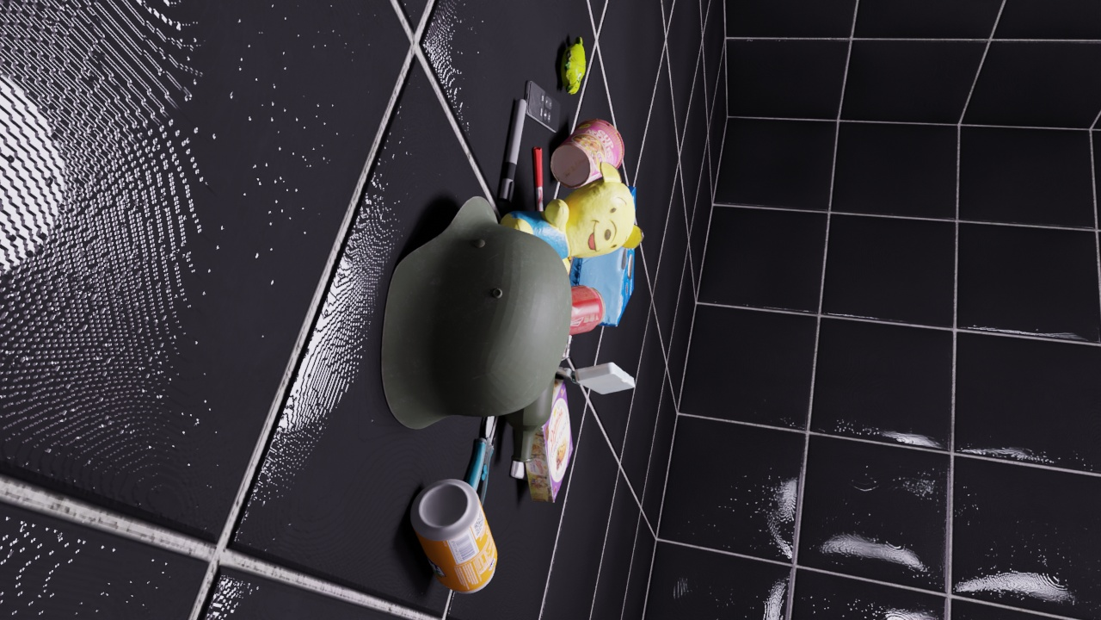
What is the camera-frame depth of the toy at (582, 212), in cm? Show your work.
Opposite edges: (503, 225), (614, 166)
Physical span across the view ≈ 17.2 cm
Span in pixels = √((614 - 503)² + (225 - 166)²) = 126 px
Focal length ≈ 790 px
Distance from the camera = focal length × physical span / span in pixels = 790 × 17.2 / 126 = 107.8 cm
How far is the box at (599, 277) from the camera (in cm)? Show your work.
Opposite edges: (614, 250), (614, 326)
Physical span across the view ≈ 13.6 cm
Span in pixels = 326 - 250 = 76 px
Distance from the camera = focal length × physical span / span in pixels = 790 × 13.6 / 76 = 141.4 cm
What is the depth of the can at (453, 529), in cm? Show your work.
Opposite edges: (432, 483), (482, 589)
Physical span across the view ≈ 13.6 cm
Span in pixels = √((482 - 432)² + (589 - 483)²) = 117 px
Distance from the camera = focal length × physical span / span in pixels = 790 × 13.6 / 117 = 91.8 cm
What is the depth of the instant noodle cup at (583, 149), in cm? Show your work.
Opposite edges: (550, 170), (620, 135)
Physical span across the view ≈ 12.5 cm
Span in pixels = √((620 - 550)² + (170 - 135)²) = 78 px
Distance from the camera = focal length × physical span / span in pixels = 790 × 12.5 / 78 = 126.6 cm
